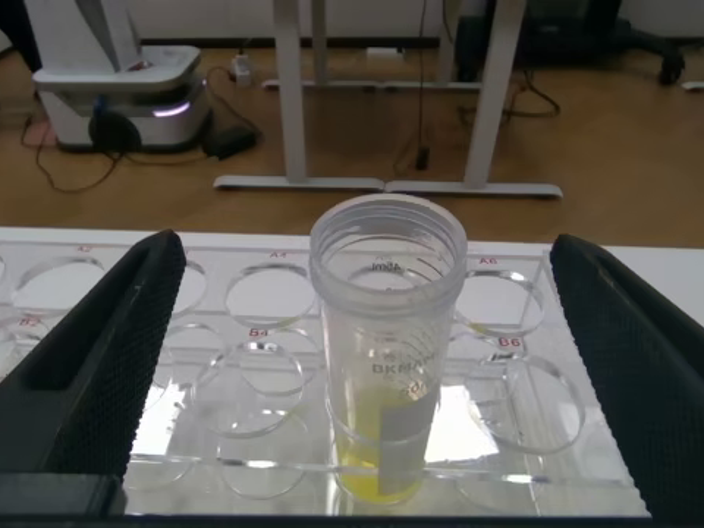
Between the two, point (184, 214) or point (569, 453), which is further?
point (184, 214)

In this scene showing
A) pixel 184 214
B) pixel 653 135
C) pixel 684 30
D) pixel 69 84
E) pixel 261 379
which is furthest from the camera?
pixel 684 30

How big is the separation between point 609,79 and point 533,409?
9.017 ft

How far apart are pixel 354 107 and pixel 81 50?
110.7 centimetres

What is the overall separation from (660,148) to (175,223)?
72.48 inches

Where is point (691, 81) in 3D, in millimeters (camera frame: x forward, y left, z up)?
(2437, -1692, 911)

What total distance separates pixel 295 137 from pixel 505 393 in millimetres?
1418

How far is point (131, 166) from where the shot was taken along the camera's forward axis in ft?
5.821

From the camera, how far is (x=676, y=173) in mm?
1756

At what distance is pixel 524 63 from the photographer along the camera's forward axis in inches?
102.89

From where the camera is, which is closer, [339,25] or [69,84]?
[69,84]

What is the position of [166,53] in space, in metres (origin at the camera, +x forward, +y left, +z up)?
(1.902, 0.754, 0.854)

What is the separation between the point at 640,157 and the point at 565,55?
105.2 centimetres

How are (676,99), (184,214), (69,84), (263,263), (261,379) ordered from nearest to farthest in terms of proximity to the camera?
(263,263), (261,379), (184,214), (69,84), (676,99)

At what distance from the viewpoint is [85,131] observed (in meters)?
1.807

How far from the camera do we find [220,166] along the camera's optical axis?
177.6 cm

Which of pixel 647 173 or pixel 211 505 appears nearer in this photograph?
pixel 211 505

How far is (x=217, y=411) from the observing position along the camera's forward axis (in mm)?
190

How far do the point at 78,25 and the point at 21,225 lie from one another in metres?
0.724

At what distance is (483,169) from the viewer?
155.7cm

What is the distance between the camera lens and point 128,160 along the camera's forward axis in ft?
5.916

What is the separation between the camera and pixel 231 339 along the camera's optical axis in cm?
14.7

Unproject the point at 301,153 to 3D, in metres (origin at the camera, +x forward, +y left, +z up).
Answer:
(1.554, 0.167, 0.361)
